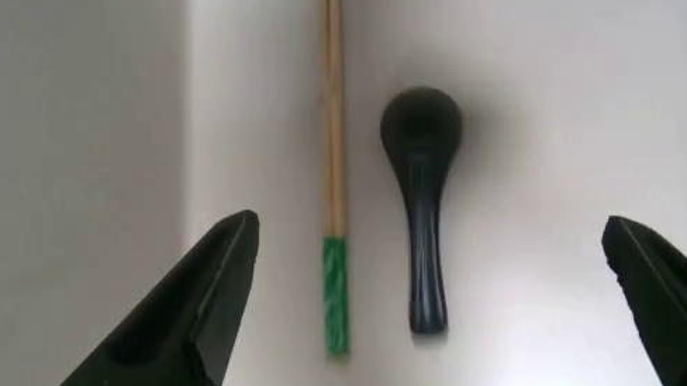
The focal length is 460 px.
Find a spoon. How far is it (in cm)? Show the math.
Position in the image: (424, 210)
Endpoints: (421, 88), (421, 335)
Apparent size = 335 - 88 = 247 px
Actual size ≈ 14.3 cm
Distance = focal length · actual size / apparent size = 460 · 14.3 / 247 = 26.6 cm
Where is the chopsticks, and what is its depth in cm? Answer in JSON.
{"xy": [332, 197], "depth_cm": 27.6}
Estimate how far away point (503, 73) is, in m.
0.271
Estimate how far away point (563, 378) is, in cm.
27.5
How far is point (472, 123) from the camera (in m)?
0.273
